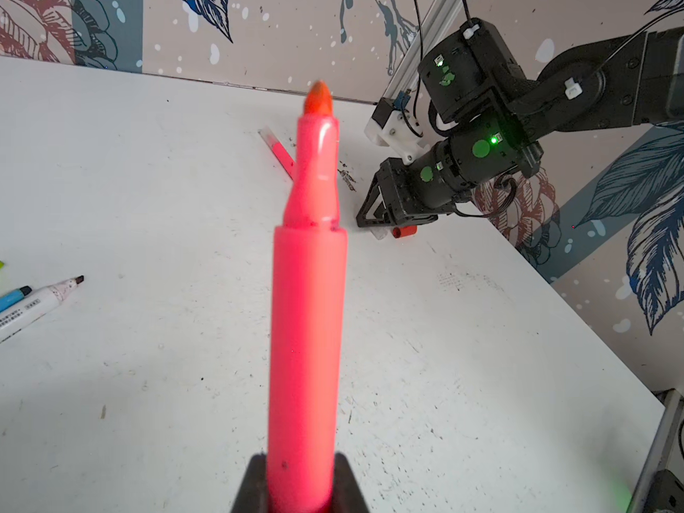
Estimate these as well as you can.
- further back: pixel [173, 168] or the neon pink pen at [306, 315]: pixel [173, 168]
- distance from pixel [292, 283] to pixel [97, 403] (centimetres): 23.0
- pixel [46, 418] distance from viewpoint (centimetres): 19.3
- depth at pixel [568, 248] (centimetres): 68.9
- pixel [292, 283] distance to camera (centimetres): 6.4
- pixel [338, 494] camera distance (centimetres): 7.0
